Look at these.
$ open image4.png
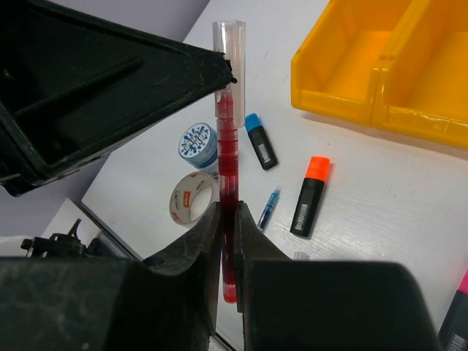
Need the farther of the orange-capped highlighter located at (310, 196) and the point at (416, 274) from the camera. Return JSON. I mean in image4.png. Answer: {"estimate": "orange-capped highlighter located at (310, 196)"}
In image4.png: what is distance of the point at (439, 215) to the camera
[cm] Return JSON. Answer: {"estimate_cm": 28.9}
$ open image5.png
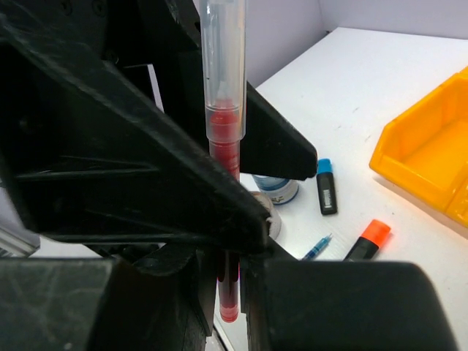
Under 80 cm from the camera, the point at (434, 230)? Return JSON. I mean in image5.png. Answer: {"estimate": true}
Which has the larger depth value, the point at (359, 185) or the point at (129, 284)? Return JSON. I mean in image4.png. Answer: {"estimate": "point at (359, 185)"}
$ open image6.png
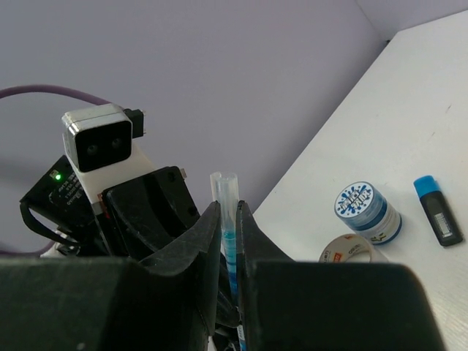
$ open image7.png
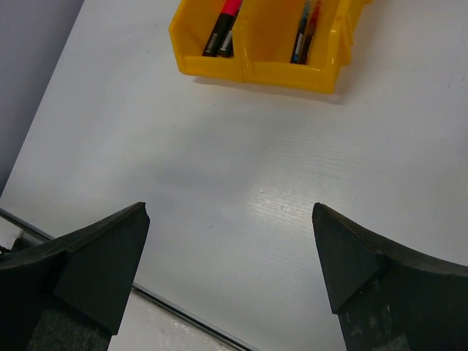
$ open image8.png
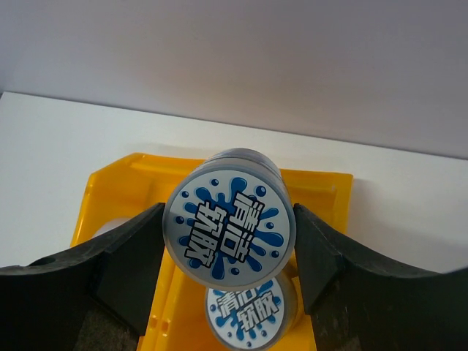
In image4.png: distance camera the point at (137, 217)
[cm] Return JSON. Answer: {"estimate_cm": 53.2}
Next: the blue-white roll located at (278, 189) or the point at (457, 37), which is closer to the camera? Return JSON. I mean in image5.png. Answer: {"estimate": "blue-white roll located at (278, 189)"}
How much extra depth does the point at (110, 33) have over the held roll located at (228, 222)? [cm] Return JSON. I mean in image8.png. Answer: {"estimate_cm": 8.7}
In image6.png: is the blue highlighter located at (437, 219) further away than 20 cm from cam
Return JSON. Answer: {"estimate": true}
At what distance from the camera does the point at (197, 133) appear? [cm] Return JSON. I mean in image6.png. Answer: {"estimate_cm": 69.6}
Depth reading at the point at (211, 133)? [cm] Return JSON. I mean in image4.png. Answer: {"estimate_cm": 42.0}
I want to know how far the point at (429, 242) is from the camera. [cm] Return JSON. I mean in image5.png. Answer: {"estimate_cm": 35.2}
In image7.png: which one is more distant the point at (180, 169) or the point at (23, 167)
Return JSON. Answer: {"estimate": "point at (23, 167)"}
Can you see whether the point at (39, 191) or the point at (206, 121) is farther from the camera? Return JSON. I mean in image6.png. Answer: {"estimate": "point at (206, 121)"}
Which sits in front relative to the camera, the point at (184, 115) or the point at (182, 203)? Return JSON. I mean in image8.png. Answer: {"estimate": "point at (182, 203)"}
